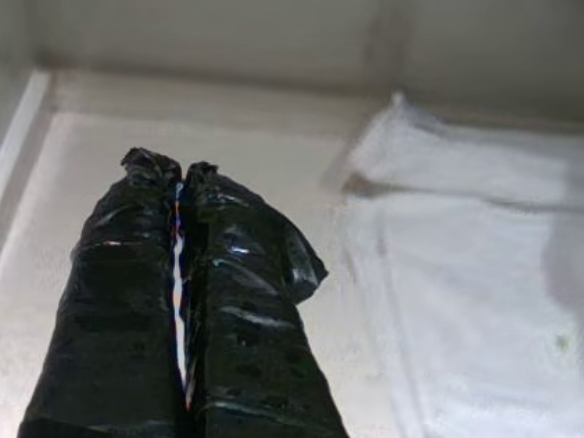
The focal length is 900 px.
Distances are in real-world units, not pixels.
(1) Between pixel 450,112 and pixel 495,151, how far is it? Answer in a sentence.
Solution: I get 64 millimeters.
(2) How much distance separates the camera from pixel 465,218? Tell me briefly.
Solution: Around 739 millimeters.
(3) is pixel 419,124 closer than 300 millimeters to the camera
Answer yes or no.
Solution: No.
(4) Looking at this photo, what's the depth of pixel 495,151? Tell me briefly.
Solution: Depth: 772 millimeters.
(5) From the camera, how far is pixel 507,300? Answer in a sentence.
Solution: I'd say 682 millimeters.
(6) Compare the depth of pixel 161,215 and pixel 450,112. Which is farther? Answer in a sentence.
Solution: It would be pixel 450,112.
